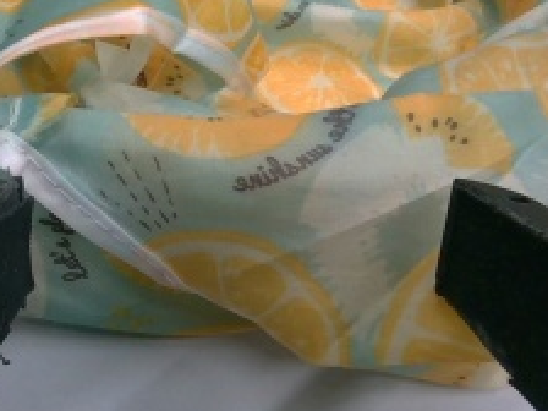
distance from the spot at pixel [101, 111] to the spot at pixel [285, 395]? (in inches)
3in
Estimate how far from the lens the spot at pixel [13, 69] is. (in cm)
11cm
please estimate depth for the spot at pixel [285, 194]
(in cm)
11cm
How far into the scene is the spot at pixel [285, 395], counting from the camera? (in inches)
6in
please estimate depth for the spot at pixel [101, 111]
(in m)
0.11m
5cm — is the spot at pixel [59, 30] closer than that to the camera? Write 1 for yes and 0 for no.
0
